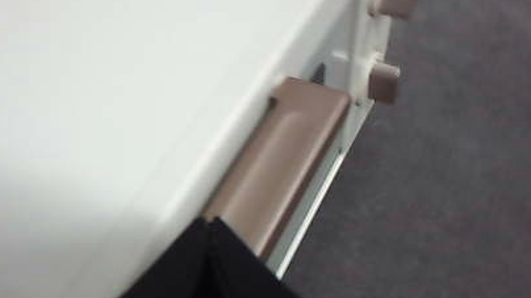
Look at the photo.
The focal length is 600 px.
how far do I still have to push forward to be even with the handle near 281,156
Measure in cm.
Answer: About 8.0cm.
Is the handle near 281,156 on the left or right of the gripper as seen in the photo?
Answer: Right, as far as I can tell.
